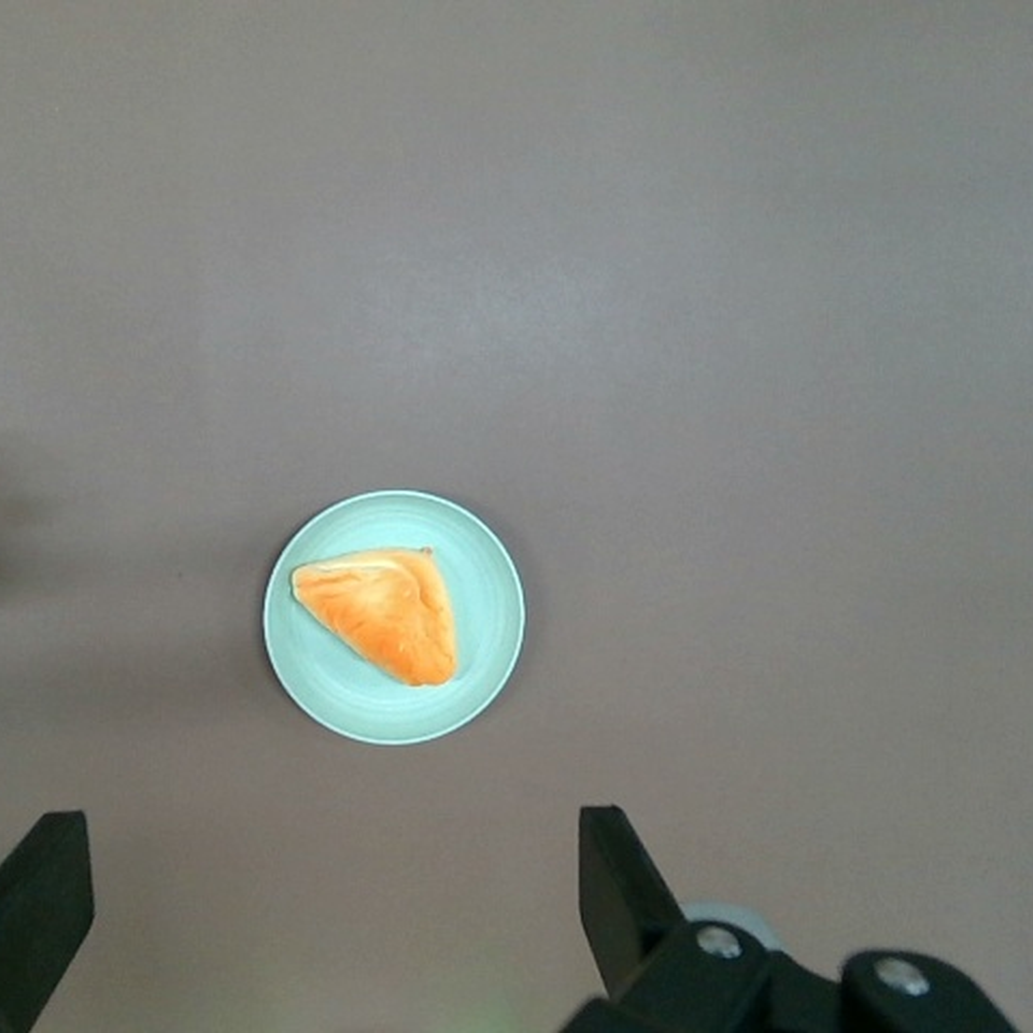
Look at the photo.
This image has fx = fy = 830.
- pastry pixel: (x=379, y=616)
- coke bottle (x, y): Not in view.
- the green plate @ (x=493, y=584) z distance from camera: 0.649 metres.
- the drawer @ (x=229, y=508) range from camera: Not in frame.
